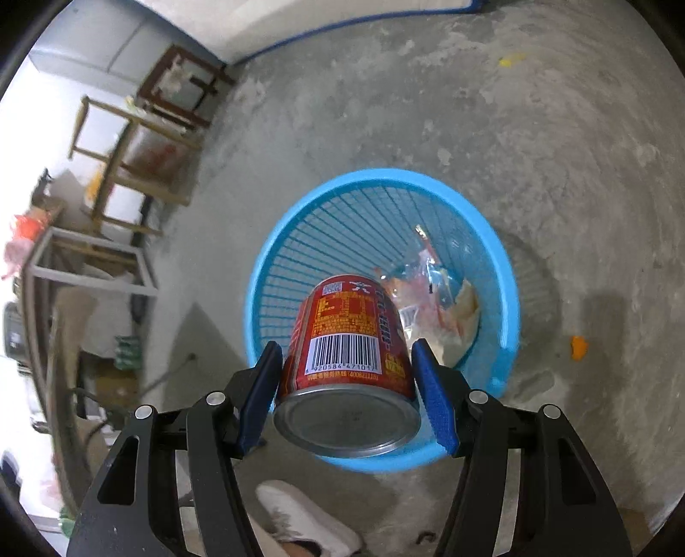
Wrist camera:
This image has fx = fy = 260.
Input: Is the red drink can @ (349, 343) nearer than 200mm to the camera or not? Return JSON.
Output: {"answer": true}
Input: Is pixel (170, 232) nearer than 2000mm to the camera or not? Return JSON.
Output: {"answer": true}
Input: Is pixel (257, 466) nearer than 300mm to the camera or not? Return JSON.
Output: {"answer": false}
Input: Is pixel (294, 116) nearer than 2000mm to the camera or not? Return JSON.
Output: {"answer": true}
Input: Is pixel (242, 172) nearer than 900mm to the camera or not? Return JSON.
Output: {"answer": true}
